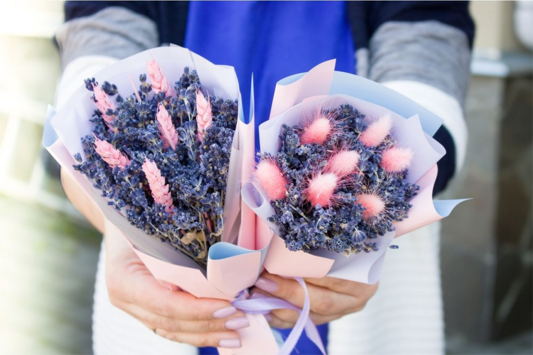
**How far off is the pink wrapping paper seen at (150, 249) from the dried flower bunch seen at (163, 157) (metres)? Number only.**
0.079

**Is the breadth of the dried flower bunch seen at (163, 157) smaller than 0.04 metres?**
No

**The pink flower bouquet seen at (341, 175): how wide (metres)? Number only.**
0.136

